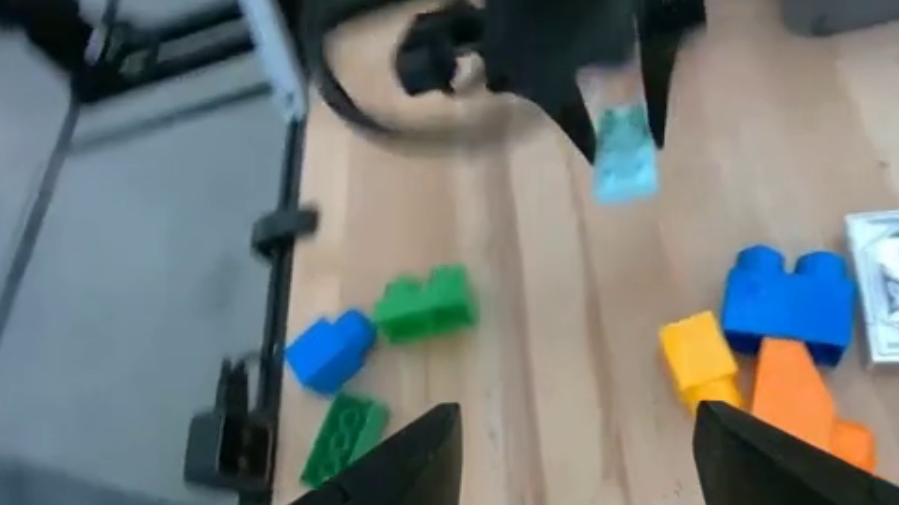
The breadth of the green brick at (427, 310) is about 1.6 inches.
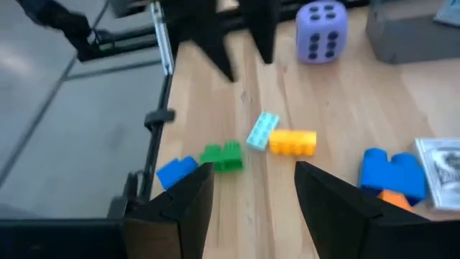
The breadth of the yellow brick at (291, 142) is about 1.3 inches.
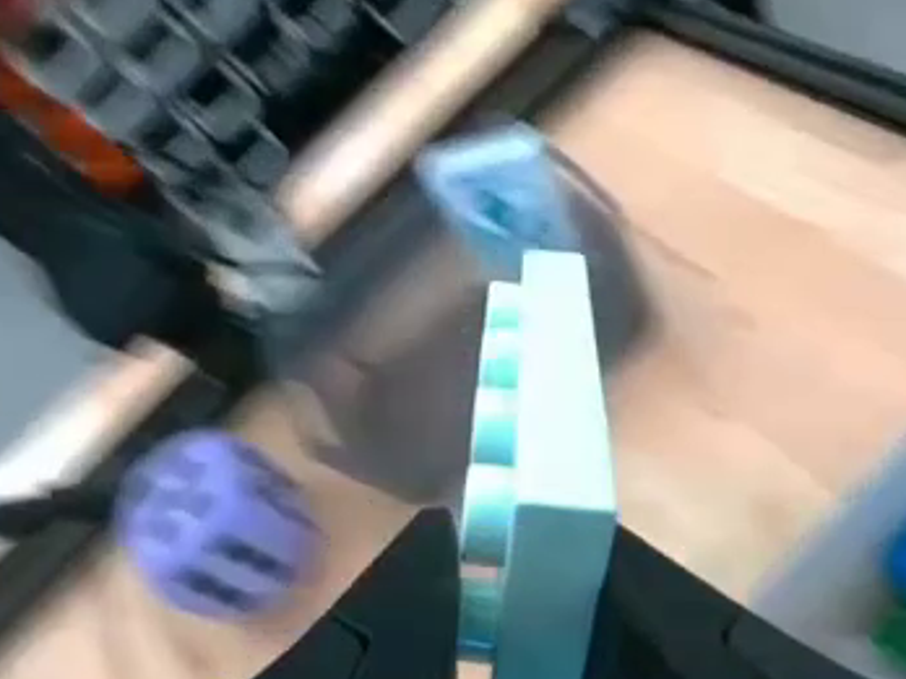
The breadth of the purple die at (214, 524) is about 4.4 inches.
